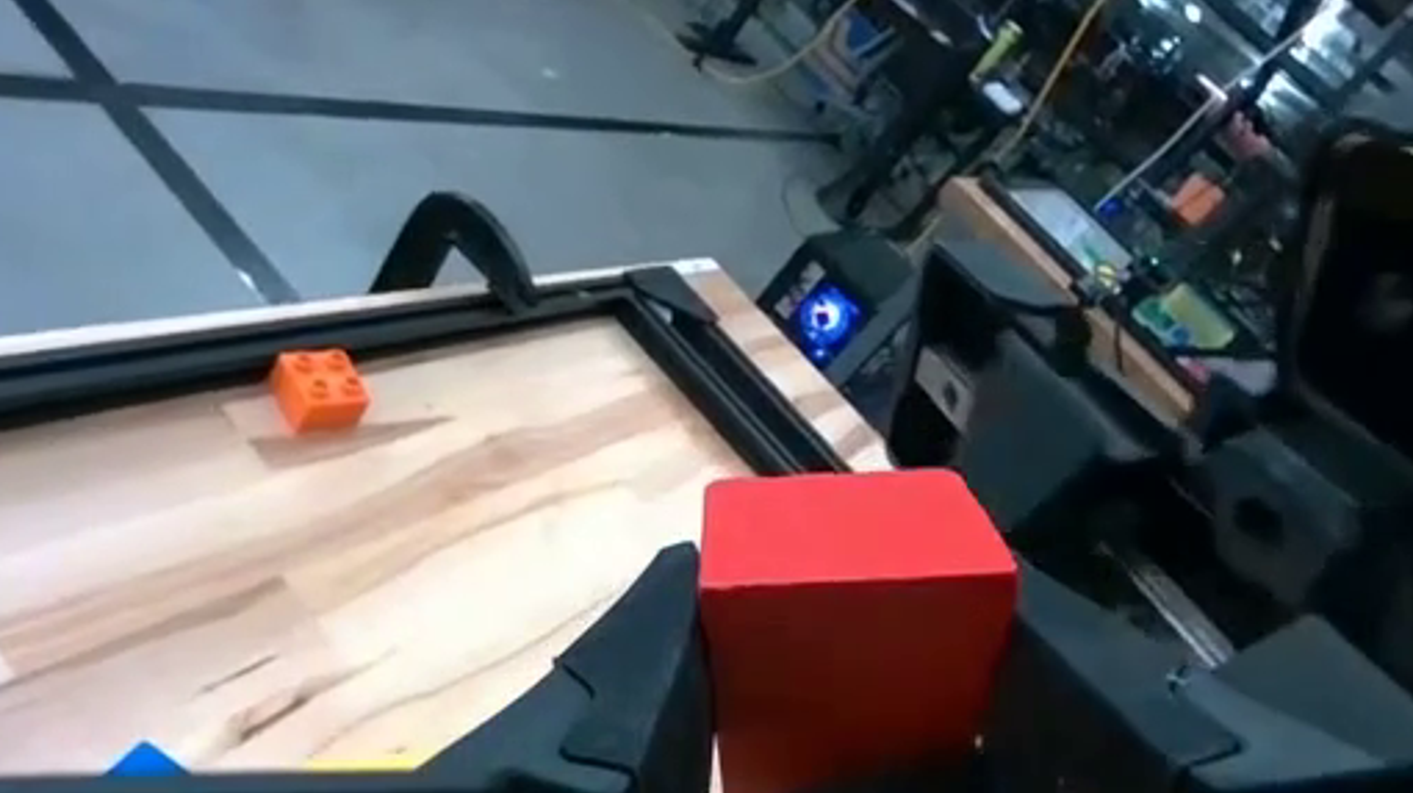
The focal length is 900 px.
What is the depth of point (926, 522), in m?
0.092
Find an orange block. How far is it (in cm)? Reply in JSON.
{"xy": [317, 386], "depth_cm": 41.2}
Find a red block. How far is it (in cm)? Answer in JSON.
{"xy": [860, 567], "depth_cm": 8.5}
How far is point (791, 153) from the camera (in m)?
4.650
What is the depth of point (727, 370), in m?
0.677
